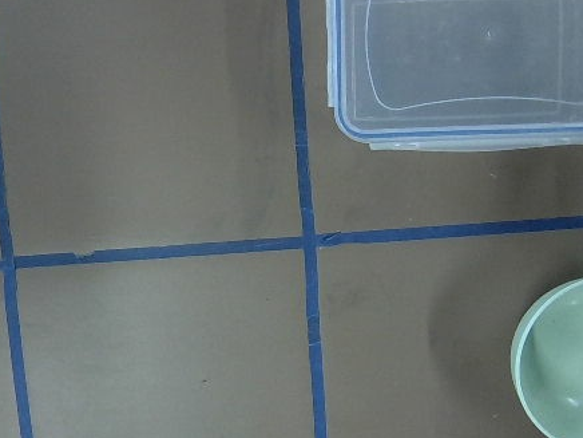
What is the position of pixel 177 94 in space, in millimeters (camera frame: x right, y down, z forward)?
(-90, -98, 493)

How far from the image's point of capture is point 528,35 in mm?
422

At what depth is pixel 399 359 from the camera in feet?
1.677

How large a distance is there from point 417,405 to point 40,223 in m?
0.343

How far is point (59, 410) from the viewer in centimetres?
50.6

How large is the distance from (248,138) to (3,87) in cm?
19.7

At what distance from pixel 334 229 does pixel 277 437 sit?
0.180m

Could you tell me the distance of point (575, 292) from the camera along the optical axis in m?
0.505

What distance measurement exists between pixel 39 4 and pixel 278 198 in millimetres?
240

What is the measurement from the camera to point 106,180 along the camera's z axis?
0.495 metres

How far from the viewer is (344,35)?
1.363 ft

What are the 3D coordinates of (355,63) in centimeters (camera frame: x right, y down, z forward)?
(4.2, -10.2, 41.7)

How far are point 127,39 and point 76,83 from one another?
53 mm

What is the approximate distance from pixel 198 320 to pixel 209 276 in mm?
38

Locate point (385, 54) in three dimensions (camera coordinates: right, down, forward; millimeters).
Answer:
(62, -108, 418)

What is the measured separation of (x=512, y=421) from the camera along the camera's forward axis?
1.699 feet

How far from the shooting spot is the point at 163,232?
0.499 m

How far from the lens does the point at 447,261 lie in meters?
0.507
